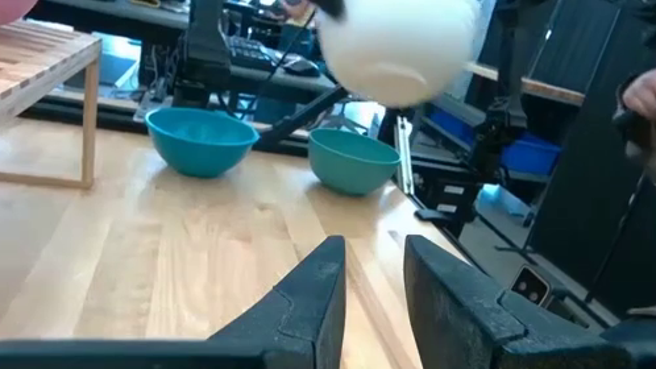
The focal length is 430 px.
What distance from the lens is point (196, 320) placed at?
0.341 m

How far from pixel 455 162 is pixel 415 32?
63.4cm

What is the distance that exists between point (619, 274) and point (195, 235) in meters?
2.675

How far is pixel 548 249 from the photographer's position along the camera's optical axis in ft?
9.260

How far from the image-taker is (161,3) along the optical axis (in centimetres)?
116.0

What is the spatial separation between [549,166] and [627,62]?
0.977 meters

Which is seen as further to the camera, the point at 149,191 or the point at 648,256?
the point at 648,256

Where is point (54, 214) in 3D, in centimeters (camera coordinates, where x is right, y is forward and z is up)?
(-27.2, 42.8, -2.9)

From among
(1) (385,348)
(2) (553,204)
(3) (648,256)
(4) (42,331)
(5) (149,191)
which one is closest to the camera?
(4) (42,331)

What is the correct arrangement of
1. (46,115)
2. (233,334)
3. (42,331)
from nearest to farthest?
(233,334) → (42,331) → (46,115)

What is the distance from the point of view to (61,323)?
0.307m

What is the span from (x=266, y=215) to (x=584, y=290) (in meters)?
2.584

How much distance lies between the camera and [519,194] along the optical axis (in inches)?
134.74

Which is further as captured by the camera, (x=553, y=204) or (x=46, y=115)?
(x=553, y=204)

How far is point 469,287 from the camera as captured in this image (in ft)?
0.244

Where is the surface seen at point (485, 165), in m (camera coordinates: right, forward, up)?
(0.336, 0.899, 0.041)

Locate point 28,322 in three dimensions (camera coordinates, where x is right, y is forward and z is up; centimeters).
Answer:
(-21.1, 30.2, -9.7)

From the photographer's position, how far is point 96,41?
42.5 centimetres

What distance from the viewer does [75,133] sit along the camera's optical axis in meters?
0.622

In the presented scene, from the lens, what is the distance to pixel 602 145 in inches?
99.41

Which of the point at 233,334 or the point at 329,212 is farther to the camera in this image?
the point at 329,212

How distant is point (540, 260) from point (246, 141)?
271.0 cm

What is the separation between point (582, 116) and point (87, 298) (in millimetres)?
3001
